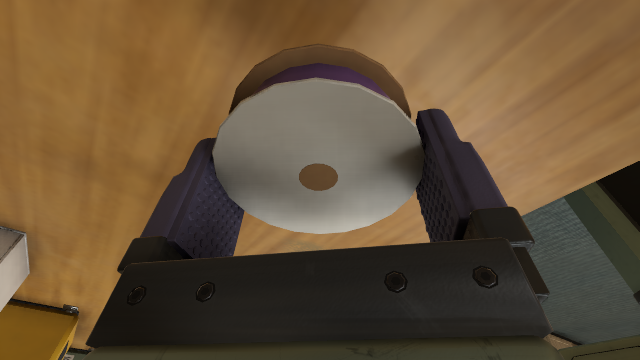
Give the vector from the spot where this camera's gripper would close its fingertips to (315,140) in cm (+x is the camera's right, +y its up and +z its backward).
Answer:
(-0.2, 0.4, 2.9)

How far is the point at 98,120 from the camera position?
226mm

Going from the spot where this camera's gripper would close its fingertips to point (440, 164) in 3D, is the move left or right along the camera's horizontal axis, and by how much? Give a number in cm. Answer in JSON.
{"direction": "right", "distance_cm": 3.8}

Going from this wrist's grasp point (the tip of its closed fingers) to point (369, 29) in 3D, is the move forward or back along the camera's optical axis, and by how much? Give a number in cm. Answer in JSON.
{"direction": "forward", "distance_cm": 4.2}

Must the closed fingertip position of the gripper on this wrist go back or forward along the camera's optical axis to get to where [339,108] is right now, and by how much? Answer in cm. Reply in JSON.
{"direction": "back", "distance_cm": 3.9}

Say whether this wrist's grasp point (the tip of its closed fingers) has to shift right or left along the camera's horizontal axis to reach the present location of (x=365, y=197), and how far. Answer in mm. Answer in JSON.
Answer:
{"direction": "right", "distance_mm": 19}

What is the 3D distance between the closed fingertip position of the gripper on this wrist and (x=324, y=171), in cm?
2.0

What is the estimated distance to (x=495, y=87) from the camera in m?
0.199

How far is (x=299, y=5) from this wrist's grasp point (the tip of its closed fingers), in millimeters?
97

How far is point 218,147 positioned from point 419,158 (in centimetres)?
7.5

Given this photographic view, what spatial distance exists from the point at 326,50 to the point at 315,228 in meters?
0.081

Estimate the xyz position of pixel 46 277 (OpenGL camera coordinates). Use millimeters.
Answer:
(-429, -153, -446)

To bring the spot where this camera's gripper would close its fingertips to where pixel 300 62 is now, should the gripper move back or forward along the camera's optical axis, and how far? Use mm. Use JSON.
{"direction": "back", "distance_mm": 23}

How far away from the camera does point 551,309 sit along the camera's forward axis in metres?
2.917

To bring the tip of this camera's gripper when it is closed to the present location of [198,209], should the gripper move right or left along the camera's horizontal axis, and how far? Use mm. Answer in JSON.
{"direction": "left", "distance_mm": 43}

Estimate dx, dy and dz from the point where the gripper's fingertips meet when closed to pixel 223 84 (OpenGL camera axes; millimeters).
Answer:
(-69, 57, -71)

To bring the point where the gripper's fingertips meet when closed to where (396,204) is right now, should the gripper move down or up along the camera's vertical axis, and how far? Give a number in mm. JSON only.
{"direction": "down", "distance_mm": 21}

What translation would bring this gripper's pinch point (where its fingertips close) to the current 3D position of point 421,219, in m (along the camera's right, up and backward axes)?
(0.111, -0.054, -0.183)

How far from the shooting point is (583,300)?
8.961ft
